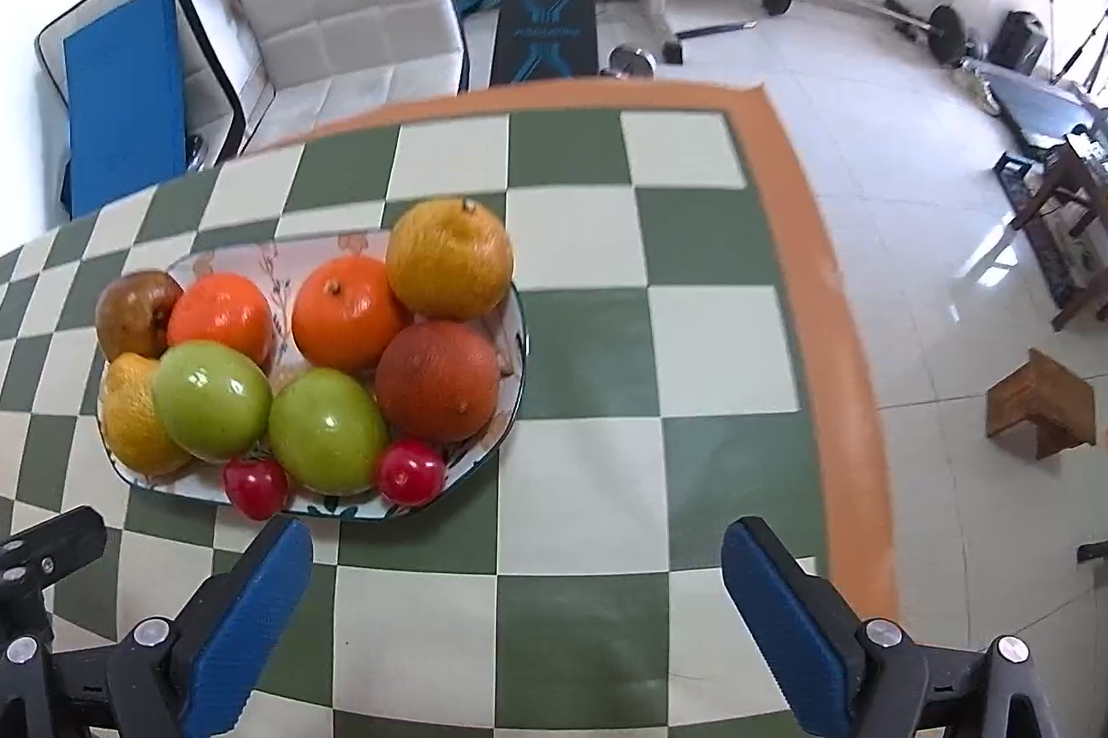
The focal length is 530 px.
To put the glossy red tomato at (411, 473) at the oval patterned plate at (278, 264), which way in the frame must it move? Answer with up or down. up
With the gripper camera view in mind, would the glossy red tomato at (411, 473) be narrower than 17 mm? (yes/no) no
